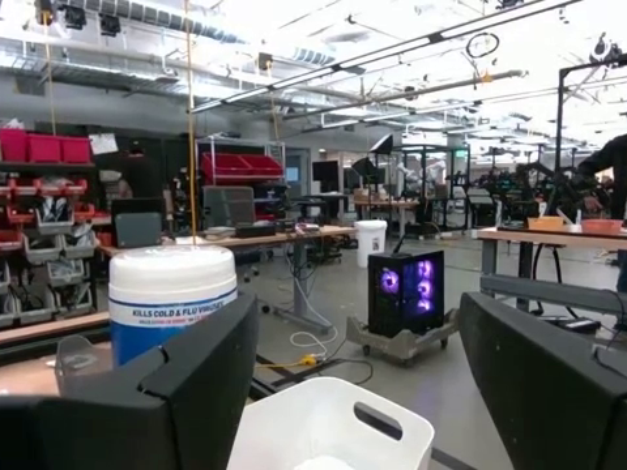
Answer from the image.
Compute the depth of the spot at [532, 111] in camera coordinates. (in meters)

Close to 5.09 m.

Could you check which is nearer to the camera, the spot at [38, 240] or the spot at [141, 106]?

Going with the spot at [38, 240].

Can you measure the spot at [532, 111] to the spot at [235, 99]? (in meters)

3.62 m

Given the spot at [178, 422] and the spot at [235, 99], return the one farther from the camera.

I'd go with the spot at [235, 99].

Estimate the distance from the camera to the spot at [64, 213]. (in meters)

It's about 2.28 m away.

